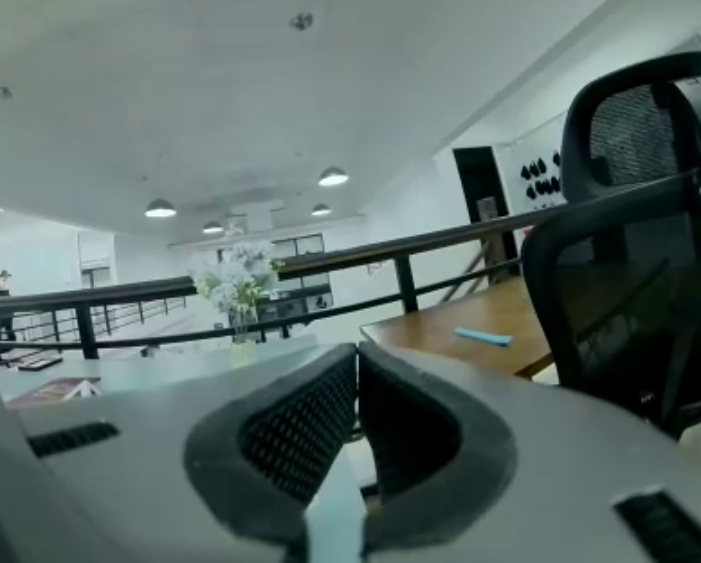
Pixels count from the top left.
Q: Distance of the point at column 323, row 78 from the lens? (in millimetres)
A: About 2870mm from the camera.
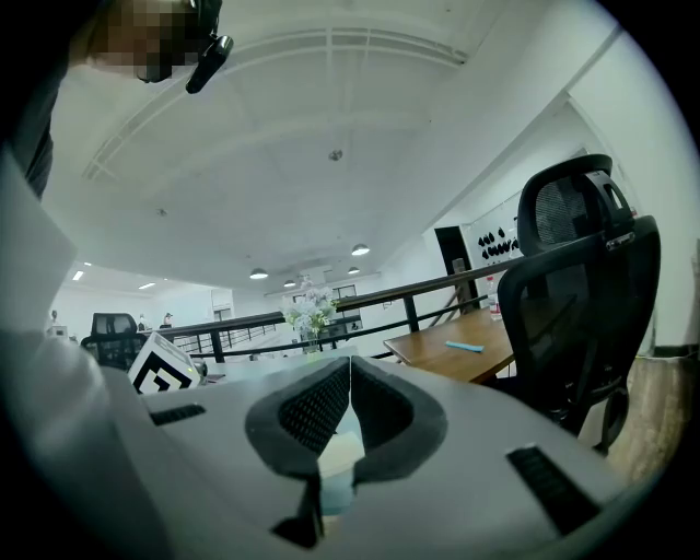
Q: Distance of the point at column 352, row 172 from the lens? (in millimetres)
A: About 2902mm from the camera.
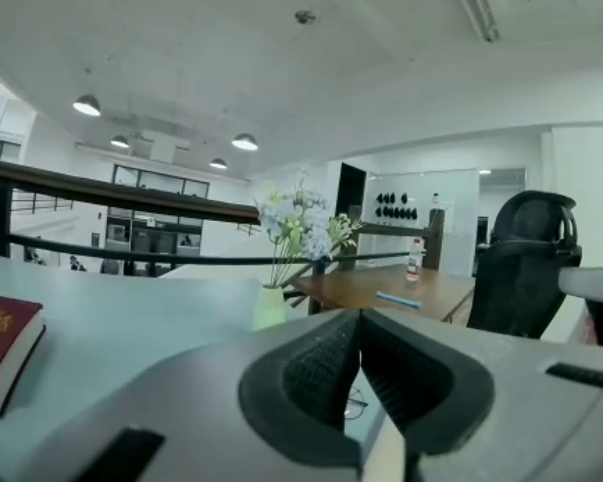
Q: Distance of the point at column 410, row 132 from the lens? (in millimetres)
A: About 2105mm from the camera.
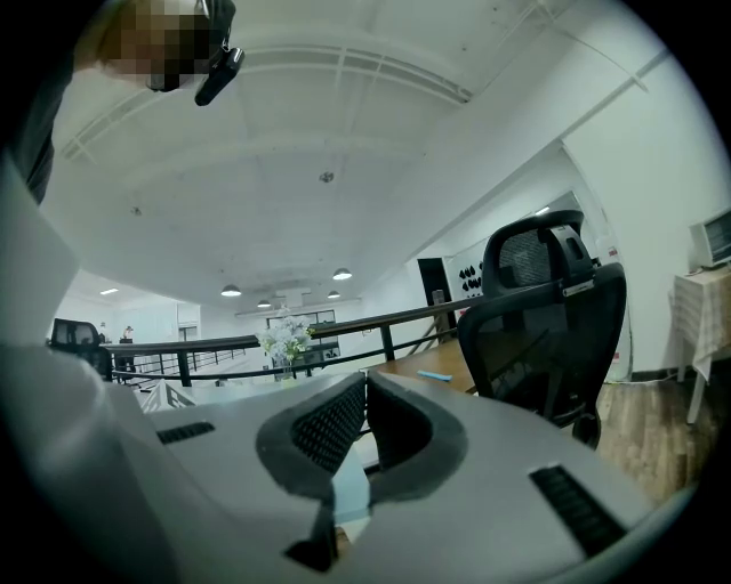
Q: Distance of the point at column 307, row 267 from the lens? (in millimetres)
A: About 5168mm from the camera.
